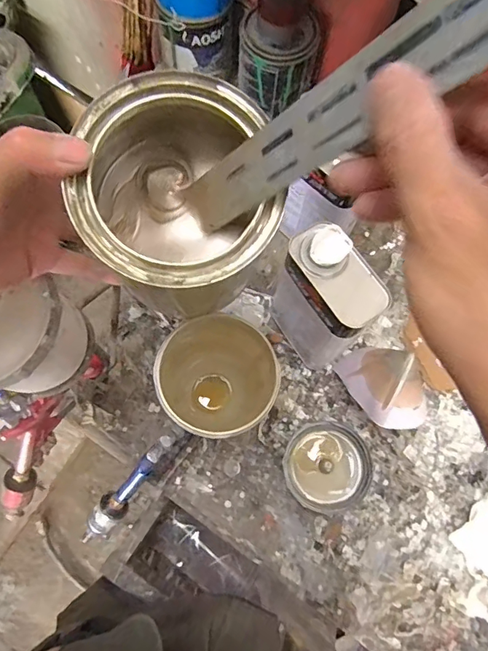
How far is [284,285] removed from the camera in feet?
1.95

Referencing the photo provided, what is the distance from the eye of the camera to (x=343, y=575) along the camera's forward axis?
52.8 cm

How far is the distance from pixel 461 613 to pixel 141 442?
0.43 meters

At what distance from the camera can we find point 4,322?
12.30 inches

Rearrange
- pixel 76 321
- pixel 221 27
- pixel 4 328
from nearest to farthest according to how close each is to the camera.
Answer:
1. pixel 4 328
2. pixel 76 321
3. pixel 221 27

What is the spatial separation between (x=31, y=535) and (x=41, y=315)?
128.0cm

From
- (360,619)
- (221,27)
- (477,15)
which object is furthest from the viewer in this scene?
(221,27)

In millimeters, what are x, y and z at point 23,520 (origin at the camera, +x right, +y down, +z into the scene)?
(-648, 572, 1308)

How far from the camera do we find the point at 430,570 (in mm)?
528

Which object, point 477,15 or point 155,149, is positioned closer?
point 477,15

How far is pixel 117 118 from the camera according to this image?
0.713 feet

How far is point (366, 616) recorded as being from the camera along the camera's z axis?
20.40 inches

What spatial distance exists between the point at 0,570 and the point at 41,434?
3.601 feet

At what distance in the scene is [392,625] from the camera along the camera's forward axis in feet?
1.70

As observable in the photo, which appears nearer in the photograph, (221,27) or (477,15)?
(477,15)

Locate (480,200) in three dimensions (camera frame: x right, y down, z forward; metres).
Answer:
(0.069, -0.037, 0.131)

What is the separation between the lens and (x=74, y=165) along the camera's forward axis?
8.14 inches

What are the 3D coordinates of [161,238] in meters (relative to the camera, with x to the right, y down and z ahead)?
(-0.048, -0.051, 0.261)

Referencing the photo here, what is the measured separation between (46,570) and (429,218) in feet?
5.02

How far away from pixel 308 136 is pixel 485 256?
0.10m

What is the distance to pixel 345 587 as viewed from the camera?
52.6 centimetres

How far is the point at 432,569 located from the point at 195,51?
0.75 meters

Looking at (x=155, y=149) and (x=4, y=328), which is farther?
(x=4, y=328)
